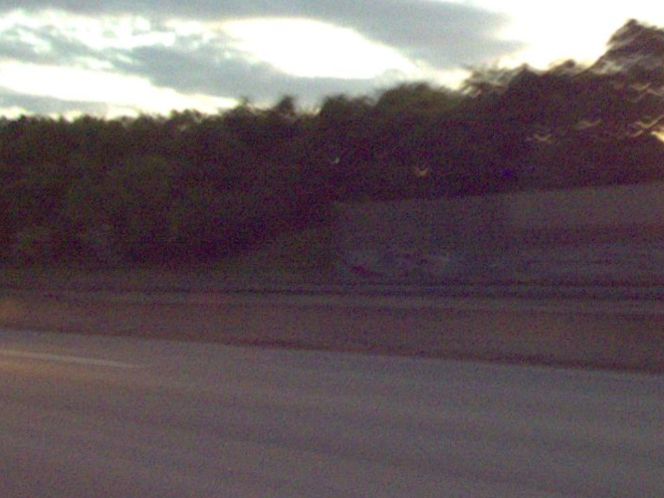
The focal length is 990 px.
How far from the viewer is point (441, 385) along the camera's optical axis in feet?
45.4

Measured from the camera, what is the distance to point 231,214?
6558 centimetres

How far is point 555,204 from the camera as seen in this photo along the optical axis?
4182 centimetres

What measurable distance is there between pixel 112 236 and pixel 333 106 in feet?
68.3

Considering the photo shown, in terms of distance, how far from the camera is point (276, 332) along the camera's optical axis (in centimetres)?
2072

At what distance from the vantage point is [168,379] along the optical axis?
15197 mm

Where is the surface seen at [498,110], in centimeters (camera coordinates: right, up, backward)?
(925, 747, -5442)

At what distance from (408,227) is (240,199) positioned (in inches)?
921

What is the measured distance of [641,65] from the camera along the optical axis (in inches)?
1997

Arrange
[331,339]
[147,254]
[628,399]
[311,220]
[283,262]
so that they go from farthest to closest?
[147,254]
[311,220]
[283,262]
[331,339]
[628,399]

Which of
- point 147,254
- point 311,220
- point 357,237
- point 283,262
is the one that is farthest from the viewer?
point 147,254

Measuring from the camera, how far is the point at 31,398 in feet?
42.6

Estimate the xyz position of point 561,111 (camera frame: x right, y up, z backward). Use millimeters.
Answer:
(12048, 6988, -51019)

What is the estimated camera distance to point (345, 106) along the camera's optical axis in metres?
67.0

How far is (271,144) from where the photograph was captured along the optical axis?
7164 centimetres

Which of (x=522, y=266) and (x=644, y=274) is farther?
(x=522, y=266)

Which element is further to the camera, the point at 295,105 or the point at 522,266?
the point at 295,105

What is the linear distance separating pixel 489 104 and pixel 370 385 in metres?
47.0

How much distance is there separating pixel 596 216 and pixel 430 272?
375 inches

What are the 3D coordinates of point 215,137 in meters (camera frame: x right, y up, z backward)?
(-7.83, 7.40, -69.34)

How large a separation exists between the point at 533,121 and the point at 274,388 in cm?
4236

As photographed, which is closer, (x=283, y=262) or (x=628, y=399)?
(x=628, y=399)

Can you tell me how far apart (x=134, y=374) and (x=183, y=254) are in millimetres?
50983
